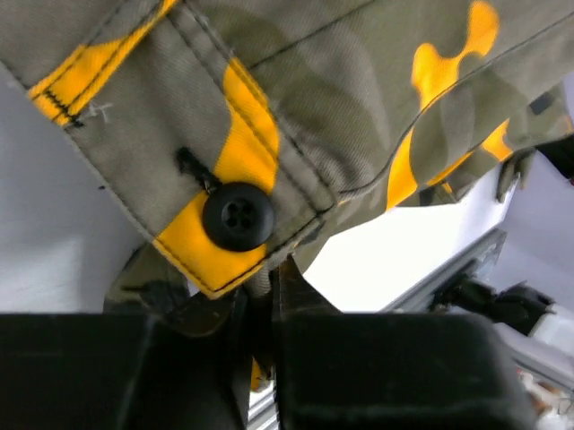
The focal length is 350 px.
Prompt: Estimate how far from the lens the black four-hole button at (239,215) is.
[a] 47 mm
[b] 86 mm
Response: [b]

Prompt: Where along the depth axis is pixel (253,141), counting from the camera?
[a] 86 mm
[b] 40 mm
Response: [a]

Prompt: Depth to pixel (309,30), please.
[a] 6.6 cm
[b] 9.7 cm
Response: [b]

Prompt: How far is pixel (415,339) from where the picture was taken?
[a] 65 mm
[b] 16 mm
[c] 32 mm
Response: [c]

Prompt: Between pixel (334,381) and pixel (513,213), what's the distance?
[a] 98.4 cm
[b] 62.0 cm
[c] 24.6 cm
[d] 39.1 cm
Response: [a]

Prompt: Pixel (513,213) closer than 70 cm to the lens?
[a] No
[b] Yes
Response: [a]

